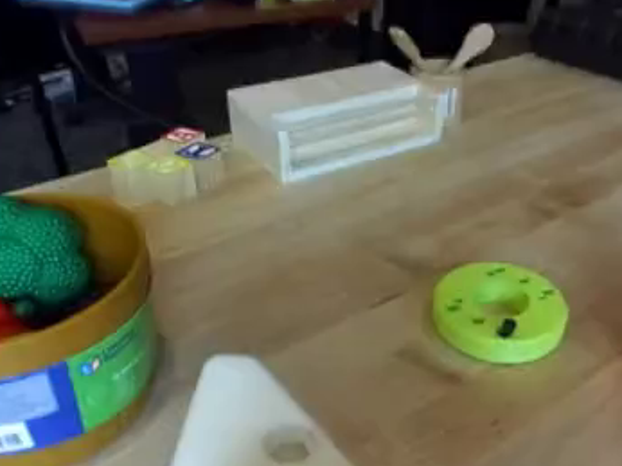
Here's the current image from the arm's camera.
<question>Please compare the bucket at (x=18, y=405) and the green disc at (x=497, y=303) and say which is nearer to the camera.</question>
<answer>I'd say the bucket.</answer>
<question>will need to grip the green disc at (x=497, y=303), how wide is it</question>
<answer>8.9 cm, roughly.</answer>
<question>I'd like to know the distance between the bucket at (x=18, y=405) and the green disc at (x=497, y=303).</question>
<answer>Estimated: 30.4 cm.</answer>
